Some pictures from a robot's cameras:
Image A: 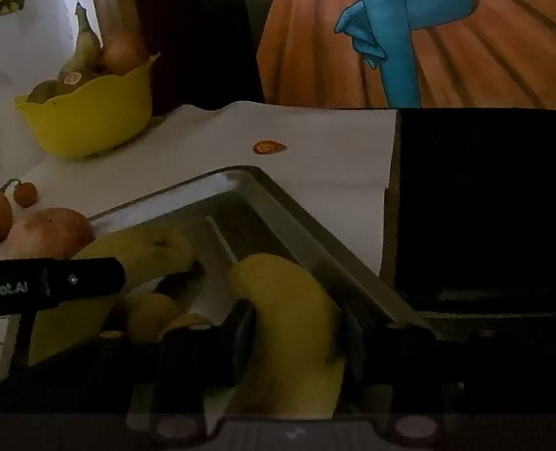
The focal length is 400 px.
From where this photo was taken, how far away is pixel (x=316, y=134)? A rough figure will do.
Estimated at 17 in.
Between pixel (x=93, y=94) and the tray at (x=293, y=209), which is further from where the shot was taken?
Pixel (x=93, y=94), by depth.
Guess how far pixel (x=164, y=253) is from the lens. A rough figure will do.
The camera is 9 in from pixel (x=164, y=253).
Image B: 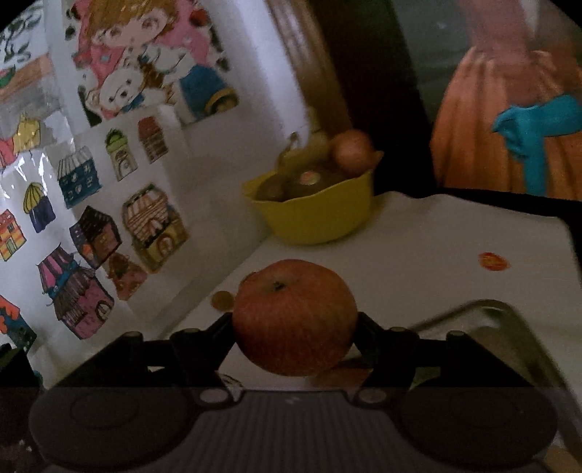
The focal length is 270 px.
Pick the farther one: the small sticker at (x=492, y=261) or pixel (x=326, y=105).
It would be pixel (x=326, y=105).
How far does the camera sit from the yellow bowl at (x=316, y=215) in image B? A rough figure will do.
13 in from the camera.
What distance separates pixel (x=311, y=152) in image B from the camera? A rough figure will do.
That's 13 in.
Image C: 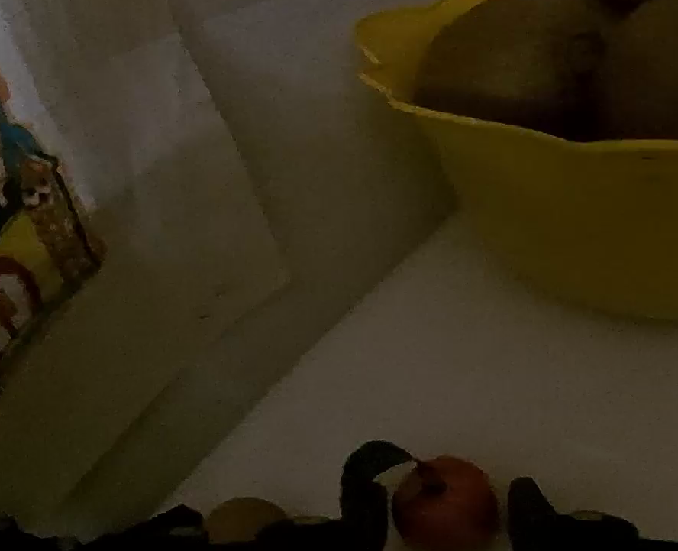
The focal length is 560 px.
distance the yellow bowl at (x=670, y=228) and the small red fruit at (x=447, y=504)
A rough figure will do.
I'd say 4 in.
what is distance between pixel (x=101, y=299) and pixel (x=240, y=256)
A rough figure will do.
Roughly 2 in.
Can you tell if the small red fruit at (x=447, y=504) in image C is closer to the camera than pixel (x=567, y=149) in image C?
No
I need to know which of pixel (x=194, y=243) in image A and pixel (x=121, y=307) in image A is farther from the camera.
Looks like pixel (x=194, y=243) in image A.
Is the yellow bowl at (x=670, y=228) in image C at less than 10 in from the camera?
Yes
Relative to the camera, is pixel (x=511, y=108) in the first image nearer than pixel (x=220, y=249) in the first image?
No
